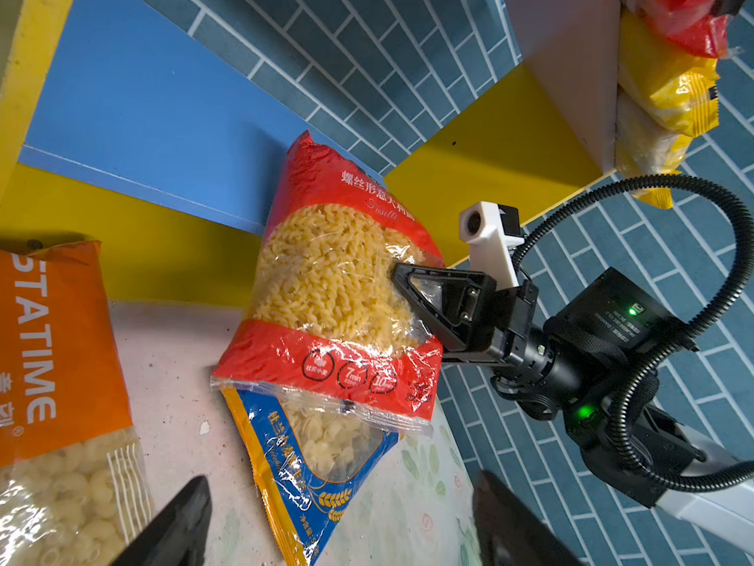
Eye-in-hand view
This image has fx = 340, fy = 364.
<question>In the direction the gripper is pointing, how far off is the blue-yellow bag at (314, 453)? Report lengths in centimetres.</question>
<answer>18.4 centimetres</answer>
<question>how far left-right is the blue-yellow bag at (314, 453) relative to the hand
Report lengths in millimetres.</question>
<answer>left: 24 millimetres</answer>
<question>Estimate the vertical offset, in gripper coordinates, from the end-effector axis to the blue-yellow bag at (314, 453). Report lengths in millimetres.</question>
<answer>down: 211 millimetres</answer>
